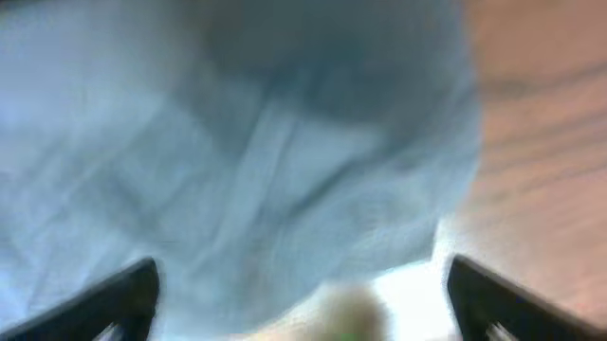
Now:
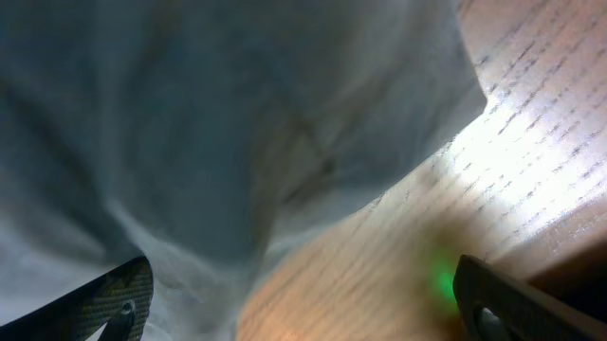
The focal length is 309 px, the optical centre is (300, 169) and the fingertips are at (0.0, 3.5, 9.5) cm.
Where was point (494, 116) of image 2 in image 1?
[433, 266]
